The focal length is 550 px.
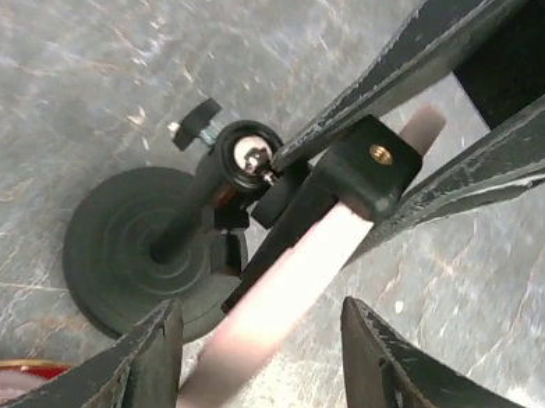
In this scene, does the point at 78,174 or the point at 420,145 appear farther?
the point at 78,174

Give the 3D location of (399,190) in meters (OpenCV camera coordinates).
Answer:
(0.036, -0.004, 0.157)

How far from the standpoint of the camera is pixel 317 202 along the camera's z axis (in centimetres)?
15.9

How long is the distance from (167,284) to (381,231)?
0.198 metres

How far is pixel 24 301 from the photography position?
12.06 inches

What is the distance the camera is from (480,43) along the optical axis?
174 mm

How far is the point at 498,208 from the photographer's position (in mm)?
455

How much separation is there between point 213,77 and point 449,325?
252mm

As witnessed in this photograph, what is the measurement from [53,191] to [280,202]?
204mm

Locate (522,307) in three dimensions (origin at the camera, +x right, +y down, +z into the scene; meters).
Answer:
(0.203, 0.084, 0.437)

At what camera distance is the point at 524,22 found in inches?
6.54

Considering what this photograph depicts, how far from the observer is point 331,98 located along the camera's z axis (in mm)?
423

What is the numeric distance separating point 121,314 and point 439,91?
31.6cm

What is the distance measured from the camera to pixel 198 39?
395mm

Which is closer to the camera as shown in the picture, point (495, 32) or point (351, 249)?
point (351, 249)

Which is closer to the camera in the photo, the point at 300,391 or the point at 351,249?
the point at 351,249

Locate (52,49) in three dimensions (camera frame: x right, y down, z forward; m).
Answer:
(-0.140, -0.098, 0.353)

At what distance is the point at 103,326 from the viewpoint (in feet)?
1.027

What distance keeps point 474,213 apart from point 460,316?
0.286 ft

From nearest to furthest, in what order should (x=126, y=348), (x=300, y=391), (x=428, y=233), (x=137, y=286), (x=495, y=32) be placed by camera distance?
1. (x=126, y=348)
2. (x=495, y=32)
3. (x=137, y=286)
4. (x=300, y=391)
5. (x=428, y=233)

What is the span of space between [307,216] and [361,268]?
24.0 centimetres

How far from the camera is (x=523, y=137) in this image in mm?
144

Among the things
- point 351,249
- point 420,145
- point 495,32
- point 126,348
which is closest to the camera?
point 126,348
